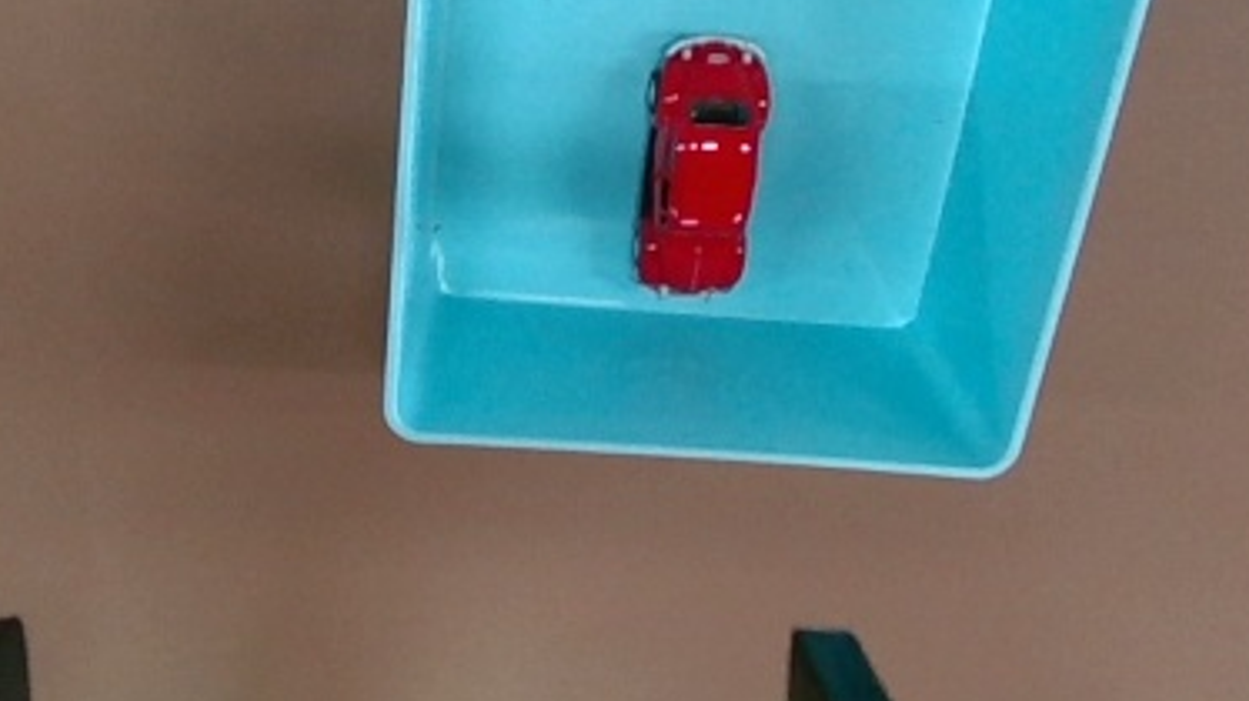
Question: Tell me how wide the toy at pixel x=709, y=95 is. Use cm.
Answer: 4.3

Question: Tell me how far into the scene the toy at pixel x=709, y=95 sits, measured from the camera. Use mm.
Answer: 506

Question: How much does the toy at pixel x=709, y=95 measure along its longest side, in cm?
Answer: 10.4

